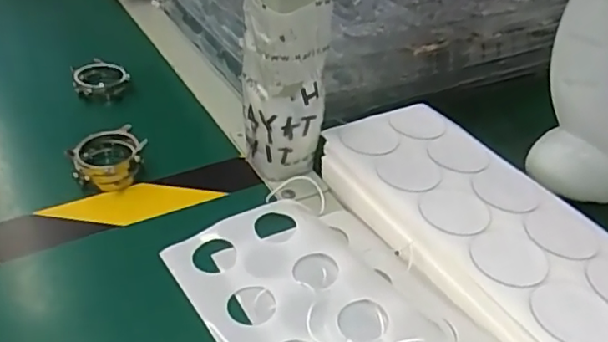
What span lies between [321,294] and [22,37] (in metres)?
0.735

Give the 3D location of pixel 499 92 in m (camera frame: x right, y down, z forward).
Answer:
(0.185, -0.075, 0.575)

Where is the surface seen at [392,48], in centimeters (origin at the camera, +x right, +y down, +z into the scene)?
(7.9, -10.9, 53.1)

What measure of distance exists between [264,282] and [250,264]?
1.9cm

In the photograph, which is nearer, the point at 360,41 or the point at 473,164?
the point at 473,164

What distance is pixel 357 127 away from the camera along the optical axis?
0.471 metres

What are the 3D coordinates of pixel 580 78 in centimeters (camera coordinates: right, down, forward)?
(19.3, -6.5, 42.5)

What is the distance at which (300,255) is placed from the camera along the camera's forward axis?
0.392 m

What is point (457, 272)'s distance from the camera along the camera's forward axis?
36.2 cm

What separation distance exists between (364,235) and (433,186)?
2.28 inches

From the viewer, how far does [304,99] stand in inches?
15.93

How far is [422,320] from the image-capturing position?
0.347 meters

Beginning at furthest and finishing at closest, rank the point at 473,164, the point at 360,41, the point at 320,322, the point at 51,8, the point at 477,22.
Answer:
the point at 51,8
the point at 477,22
the point at 360,41
the point at 473,164
the point at 320,322

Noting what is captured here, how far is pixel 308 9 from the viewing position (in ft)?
1.210

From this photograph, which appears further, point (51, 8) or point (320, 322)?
point (51, 8)

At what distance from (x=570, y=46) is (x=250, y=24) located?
0.225 m

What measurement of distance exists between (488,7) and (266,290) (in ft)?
1.252

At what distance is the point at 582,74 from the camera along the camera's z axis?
16.66 inches

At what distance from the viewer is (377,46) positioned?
1.715ft

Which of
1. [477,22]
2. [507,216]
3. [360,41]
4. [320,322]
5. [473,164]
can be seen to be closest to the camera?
[320,322]

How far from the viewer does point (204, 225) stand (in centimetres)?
41.5

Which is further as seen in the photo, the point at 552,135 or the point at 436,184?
the point at 552,135
